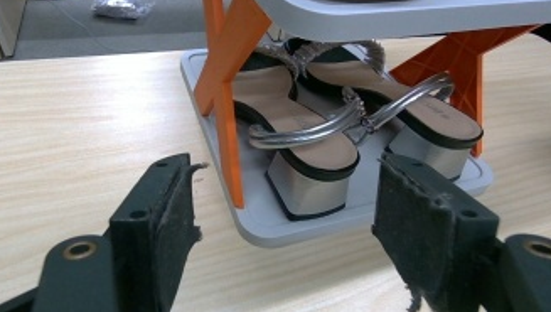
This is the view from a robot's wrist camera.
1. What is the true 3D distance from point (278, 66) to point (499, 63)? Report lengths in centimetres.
34.0
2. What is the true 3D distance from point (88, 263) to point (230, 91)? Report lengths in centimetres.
20.5
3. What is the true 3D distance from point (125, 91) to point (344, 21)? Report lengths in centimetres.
28.4
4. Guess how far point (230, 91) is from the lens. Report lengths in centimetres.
25.5
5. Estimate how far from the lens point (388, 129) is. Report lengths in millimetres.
366
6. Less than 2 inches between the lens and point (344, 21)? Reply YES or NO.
NO.
